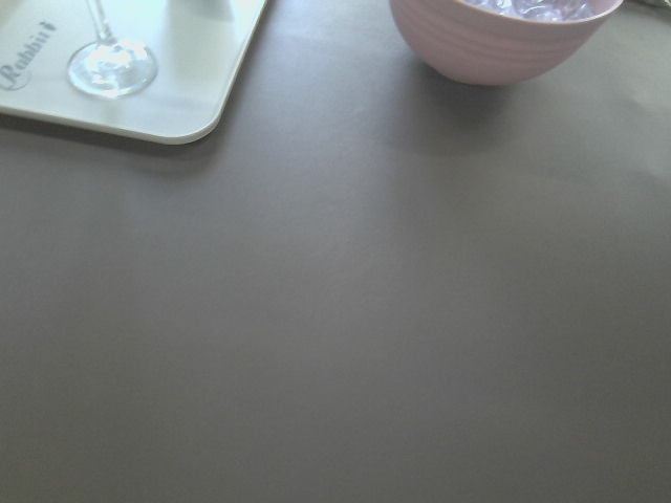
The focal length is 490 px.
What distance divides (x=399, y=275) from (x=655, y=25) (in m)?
0.450

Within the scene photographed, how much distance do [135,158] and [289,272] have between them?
141 millimetres

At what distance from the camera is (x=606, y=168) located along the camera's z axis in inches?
16.36

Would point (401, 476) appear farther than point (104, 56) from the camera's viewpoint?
No

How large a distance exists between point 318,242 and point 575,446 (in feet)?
0.672

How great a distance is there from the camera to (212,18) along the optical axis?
42.7 cm

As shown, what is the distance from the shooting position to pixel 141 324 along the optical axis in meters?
0.293

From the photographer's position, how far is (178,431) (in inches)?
10.52

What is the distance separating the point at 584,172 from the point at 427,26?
0.179m

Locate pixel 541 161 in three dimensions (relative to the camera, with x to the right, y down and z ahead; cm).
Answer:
(17.2, -7.8, 40.8)

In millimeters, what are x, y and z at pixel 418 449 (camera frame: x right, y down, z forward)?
(48, 112, 281)

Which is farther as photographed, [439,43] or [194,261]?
[439,43]

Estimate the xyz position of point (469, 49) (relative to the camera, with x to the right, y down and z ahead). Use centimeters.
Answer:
(10.0, -15.4, 36.5)

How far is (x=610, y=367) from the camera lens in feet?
1.059

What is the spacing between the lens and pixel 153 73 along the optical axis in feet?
1.265

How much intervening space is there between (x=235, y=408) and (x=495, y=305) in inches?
7.22

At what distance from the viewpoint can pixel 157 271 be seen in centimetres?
31.1

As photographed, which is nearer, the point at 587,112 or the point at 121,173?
the point at 121,173

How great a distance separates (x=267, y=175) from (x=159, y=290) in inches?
4.51

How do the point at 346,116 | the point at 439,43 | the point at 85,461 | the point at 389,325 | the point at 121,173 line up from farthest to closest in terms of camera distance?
the point at 346,116
the point at 439,43
the point at 121,173
the point at 389,325
the point at 85,461

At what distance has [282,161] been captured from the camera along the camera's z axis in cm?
36.8

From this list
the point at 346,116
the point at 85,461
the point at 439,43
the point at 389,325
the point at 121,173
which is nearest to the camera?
the point at 85,461

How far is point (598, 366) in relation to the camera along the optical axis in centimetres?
32.2
